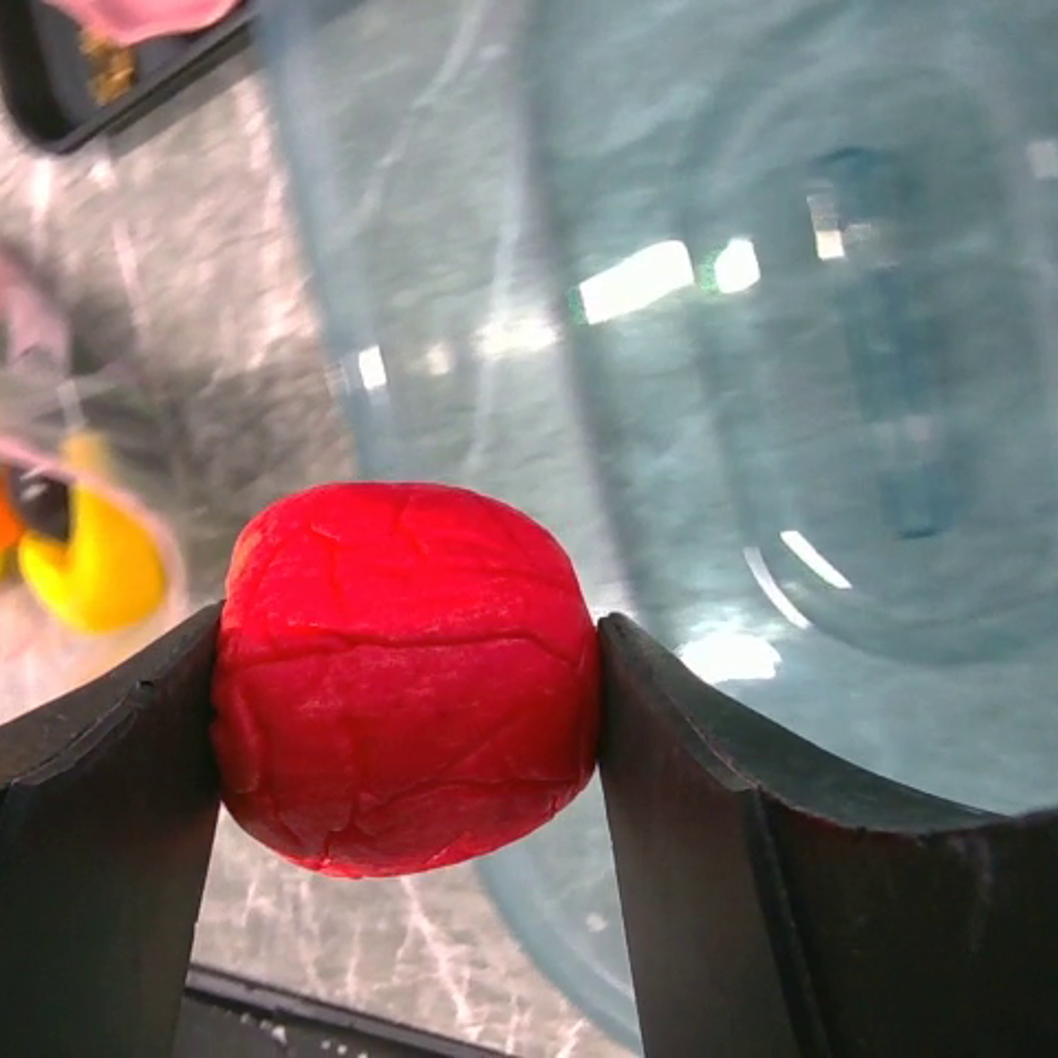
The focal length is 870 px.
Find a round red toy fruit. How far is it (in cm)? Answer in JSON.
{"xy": [406, 688], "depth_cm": 11.7}
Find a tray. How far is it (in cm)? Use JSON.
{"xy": [34, 42], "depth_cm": 38.4}
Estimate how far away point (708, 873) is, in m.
0.08
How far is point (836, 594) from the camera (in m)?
0.26
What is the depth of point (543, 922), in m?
0.34
